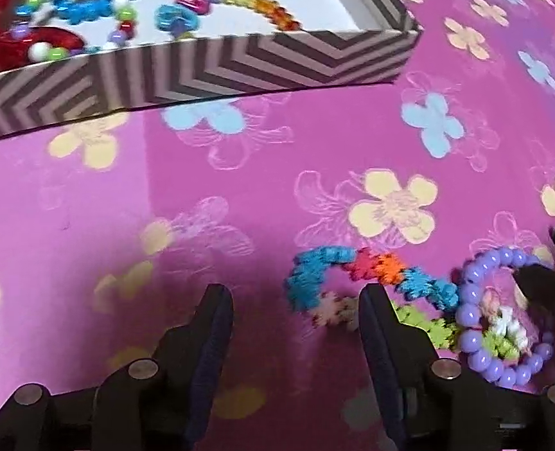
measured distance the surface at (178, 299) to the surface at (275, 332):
35 mm
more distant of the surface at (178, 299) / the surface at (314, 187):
the surface at (314, 187)
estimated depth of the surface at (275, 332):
132 mm
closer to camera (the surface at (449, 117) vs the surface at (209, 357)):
the surface at (209, 357)
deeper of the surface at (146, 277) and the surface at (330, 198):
the surface at (330, 198)
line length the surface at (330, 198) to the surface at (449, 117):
91 mm
